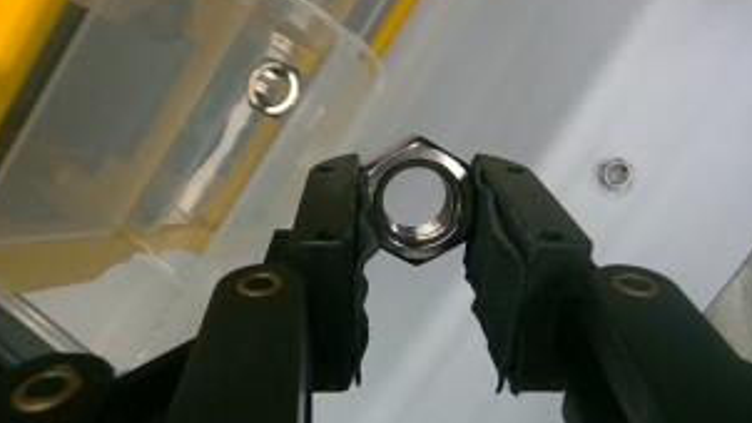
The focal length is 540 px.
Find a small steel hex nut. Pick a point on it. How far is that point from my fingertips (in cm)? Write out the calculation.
Where the fingertips would meet: pixel (426, 233), depth: about 11.2 cm
Small steel hex nut: pixel (424, 242), depth: about 11.1 cm
Ahead = object depth - fingertip depth = 11.1 - 11.2 = -0.1 cm
Right of the fingertips: about -0.1 cm
Down from the fingertips: about 0.2 cm
Total distance = sqrt(ahead^2 + right^2 + down^2) = sqrt((-0.1)^2 + (-0.1)^2 + 0.2^2) = 0.2 cm
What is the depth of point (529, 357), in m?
0.088
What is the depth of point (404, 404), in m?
0.435
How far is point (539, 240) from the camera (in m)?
0.082
